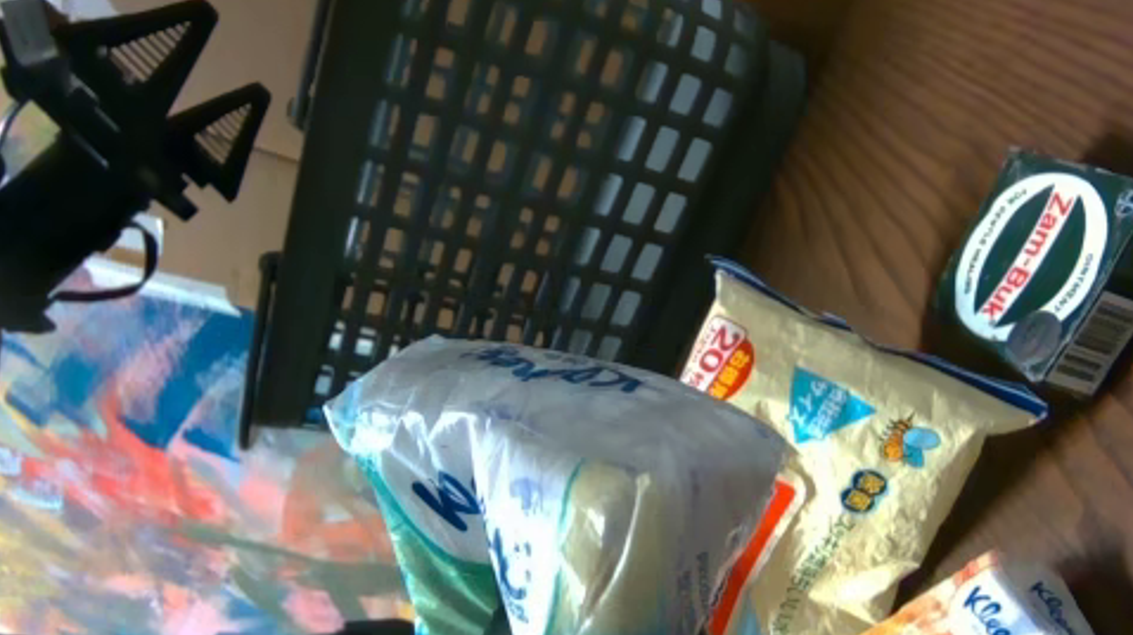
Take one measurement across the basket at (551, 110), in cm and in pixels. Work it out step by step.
Actual span ≈ 28.0 cm
Edges: (295, 203), (754, 203)
Span in the image = 754 - 295 = 459 px
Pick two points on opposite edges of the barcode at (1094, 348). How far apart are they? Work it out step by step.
Actual span ≈ 3.0 cm
Edges: (1067, 390), (1127, 299)
Span in the image = sqrt((1127 - 1067)^2 + (390 - 299)^2) = 109 px
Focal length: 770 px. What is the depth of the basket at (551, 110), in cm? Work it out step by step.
Depth = focal length * actual span / span in the image = 770 * 28.0 / 459 = 47.0 cm
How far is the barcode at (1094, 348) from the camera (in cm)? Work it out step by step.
Depth = focal length * actual span / span in the image = 770 * 3.0 / 109 = 21.2 cm
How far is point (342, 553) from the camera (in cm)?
123.4
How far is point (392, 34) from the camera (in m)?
0.40
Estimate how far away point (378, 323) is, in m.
0.49
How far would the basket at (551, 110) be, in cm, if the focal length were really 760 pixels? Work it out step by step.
Depth = focal length * actual span / span in the image = 760 * 28.0 / 459 = 46.4 cm
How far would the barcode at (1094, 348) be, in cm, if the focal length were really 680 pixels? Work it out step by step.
Depth = focal length * actual span / span in the image = 680 * 3.0 / 109 = 18.7 cm
